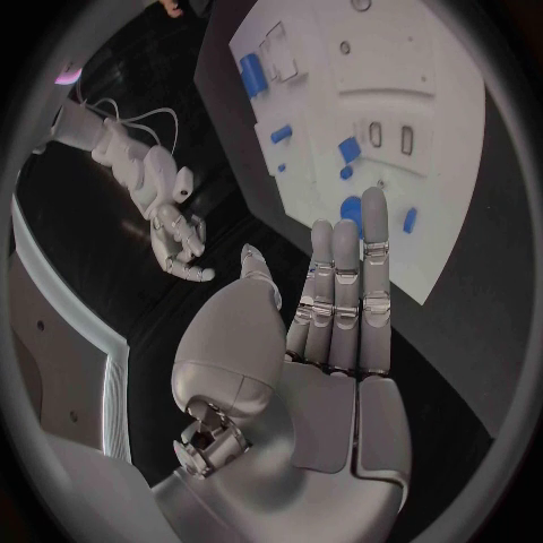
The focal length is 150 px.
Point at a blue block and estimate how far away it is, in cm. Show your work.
Location: (350, 147)
Edges: (345, 139), (354, 159)
Span in pixels = sqrt((354 - 345)^2 + (159 - 139)^2) = 22 px
Physical span: about 2.4 cm
Depth = focal length * physical span / span in pixels = 150 * 2.4 / 22 = 16.4 cm
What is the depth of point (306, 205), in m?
0.376
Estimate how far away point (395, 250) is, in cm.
20.3
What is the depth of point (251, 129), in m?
0.364
